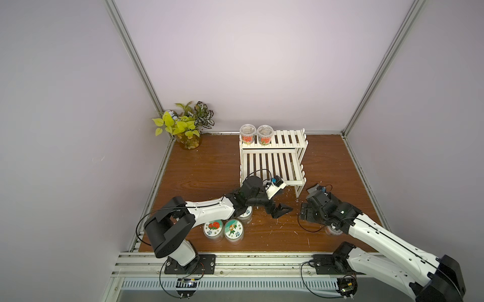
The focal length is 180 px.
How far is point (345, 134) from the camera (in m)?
1.25
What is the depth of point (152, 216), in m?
0.47
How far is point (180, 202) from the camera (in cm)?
48.3
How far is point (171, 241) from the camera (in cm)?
43.9
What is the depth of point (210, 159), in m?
1.11
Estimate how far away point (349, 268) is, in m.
0.64
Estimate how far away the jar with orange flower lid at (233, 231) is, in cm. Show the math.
Edge pixels: (223, 231), (243, 231)
Actual span ~ 8.5 cm
Apparent span = 243 - 223 = 20 px
Distance from the camera = focal length * actual span / apparent span = 180 * 8.5 / 20 = 76.5 cm
